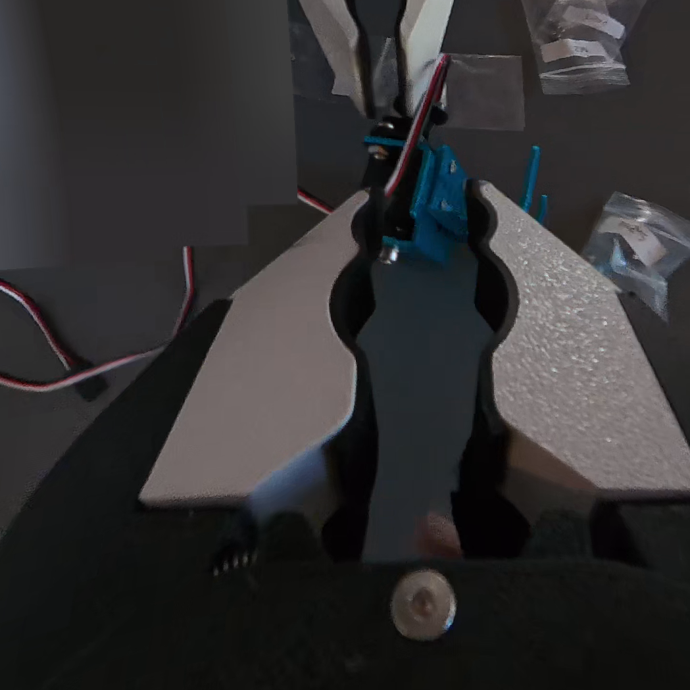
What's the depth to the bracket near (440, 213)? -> Depth: 164 millimeters.
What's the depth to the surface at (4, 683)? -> Depth: 62 millimeters.
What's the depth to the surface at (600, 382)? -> Depth: 76 millimeters.
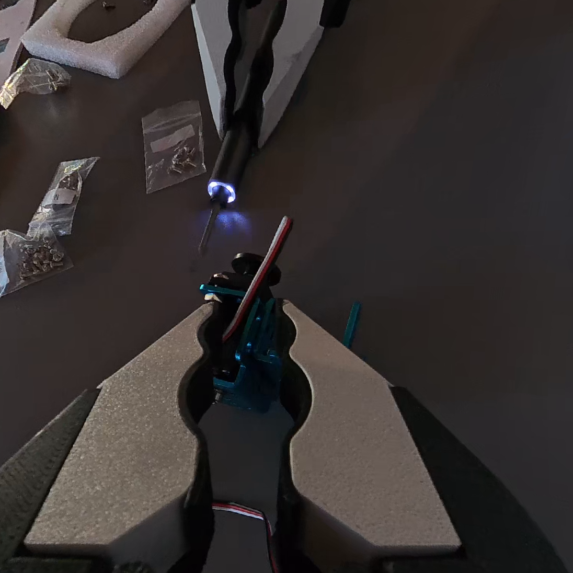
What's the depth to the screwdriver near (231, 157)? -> Depth: 244 millimeters.
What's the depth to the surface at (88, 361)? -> Depth: 213 millimeters.
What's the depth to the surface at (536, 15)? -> Depth: 275 millimeters.
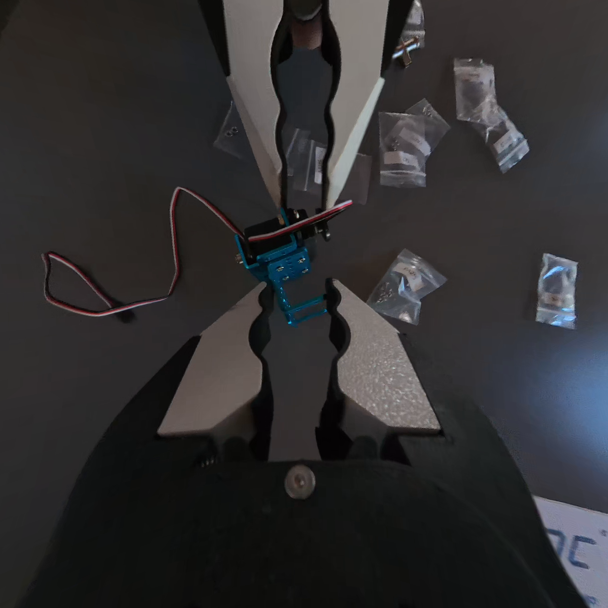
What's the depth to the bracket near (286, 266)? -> Depth: 150 millimeters.
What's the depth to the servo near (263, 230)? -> Depth: 148 millimeters.
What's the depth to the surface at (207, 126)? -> Depth: 193 millimeters.
